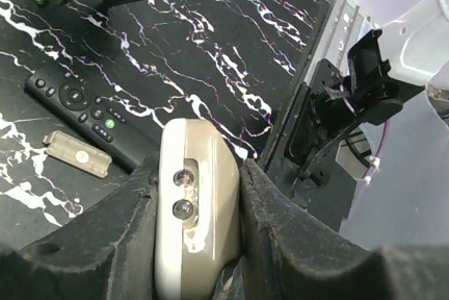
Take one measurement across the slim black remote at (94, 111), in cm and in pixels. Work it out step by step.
Actual span ~ 3.9 cm
Edge pixels: (78, 132), (104, 99)
Apparent span = sqrt((104 - 78)**2 + (132 - 99)**2) = 42 px
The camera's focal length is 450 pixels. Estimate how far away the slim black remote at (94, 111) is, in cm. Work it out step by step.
Distance = focal length * actual span / apparent span = 450 * 3.9 / 42 = 41.8 cm
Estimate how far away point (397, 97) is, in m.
0.496
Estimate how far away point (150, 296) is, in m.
0.109
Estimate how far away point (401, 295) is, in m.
0.034
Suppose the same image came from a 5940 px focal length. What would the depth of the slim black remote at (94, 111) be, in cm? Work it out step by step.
Distance = focal length * actual span / apparent span = 5940 * 3.9 / 42 = 551.6 cm
